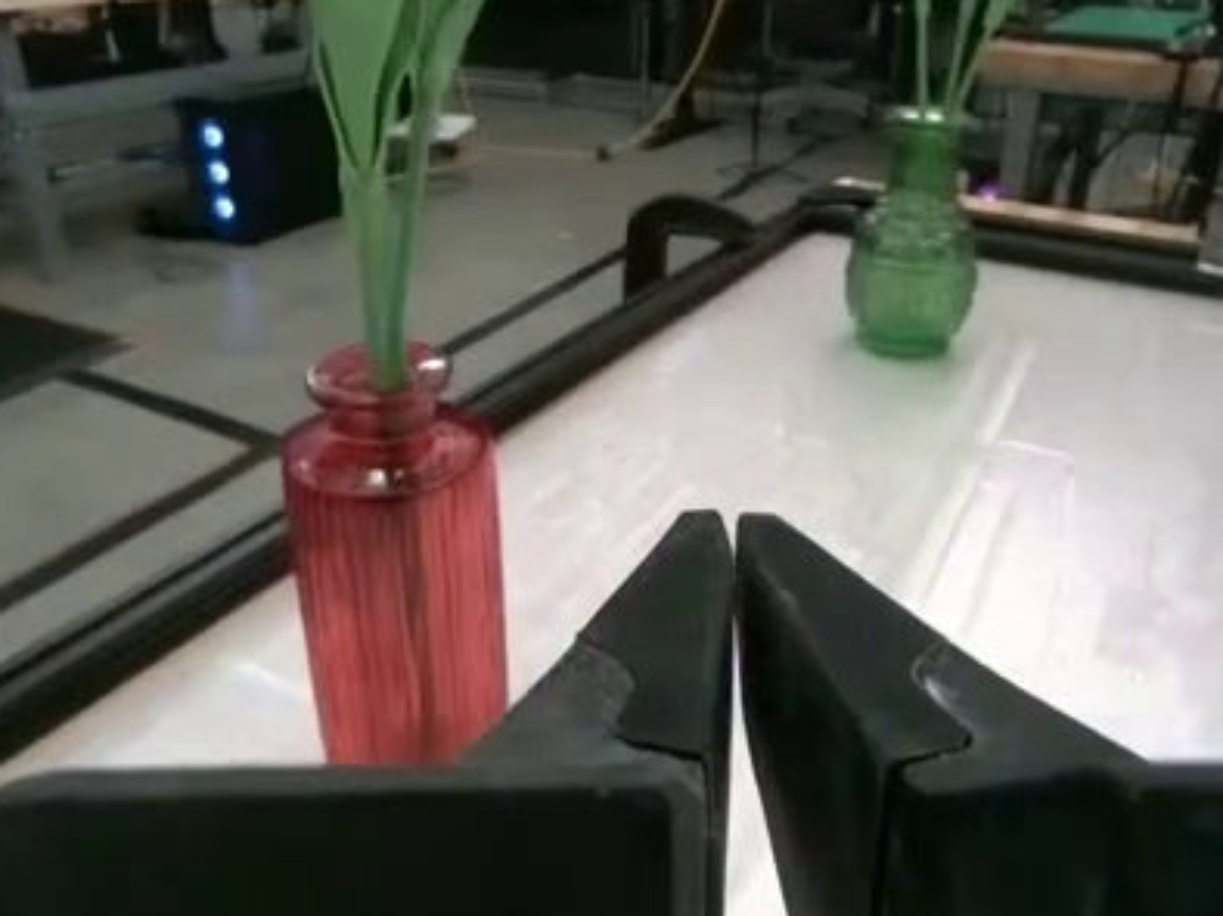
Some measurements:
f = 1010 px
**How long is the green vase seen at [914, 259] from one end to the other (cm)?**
13.5

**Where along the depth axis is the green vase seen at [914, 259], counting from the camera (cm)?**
55.4

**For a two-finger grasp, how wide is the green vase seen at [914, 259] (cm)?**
6.1

